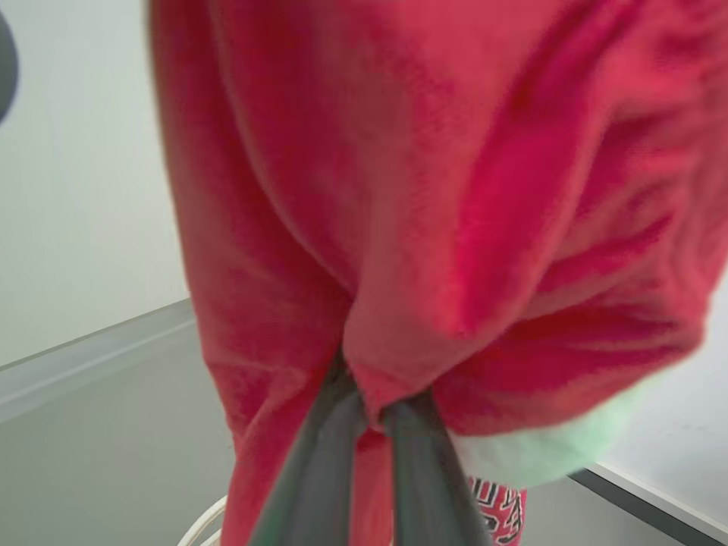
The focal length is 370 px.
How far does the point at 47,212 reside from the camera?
1.768 feet

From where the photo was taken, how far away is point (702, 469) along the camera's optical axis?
0.512 m

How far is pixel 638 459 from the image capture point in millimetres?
573

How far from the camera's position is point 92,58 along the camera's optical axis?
551 millimetres

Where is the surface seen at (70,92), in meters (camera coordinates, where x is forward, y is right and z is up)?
(0.536, -0.413, 0.254)

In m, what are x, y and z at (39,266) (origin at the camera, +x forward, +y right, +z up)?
(0.542, -0.473, 0.010)

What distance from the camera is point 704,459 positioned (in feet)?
1.666

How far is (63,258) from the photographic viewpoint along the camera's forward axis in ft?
1.856

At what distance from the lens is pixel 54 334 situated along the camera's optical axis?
1.901 feet

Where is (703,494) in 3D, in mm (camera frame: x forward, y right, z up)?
(516, 545, -354)

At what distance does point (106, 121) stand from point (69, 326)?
0.325m

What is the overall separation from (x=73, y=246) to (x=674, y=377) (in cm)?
93.3

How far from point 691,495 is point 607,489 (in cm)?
12.4

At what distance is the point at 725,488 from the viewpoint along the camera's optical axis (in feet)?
1.627

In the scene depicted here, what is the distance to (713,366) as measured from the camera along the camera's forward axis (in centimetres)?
47.6

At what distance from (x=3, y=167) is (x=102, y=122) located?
0.145m
